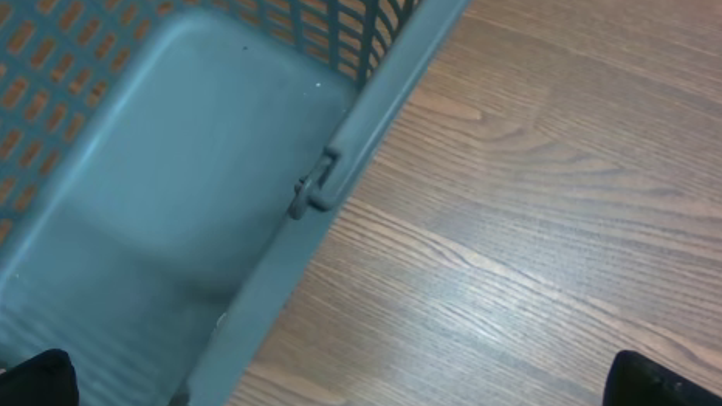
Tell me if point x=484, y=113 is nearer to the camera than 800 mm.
Yes

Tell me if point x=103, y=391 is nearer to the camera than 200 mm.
No

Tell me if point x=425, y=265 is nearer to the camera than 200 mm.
No

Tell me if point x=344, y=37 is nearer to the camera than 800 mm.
Yes

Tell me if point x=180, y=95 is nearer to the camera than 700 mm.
Yes

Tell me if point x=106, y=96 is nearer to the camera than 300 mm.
No

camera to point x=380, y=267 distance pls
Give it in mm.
It's 450 mm away.

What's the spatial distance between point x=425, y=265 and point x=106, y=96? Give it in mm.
About 328 mm apart.

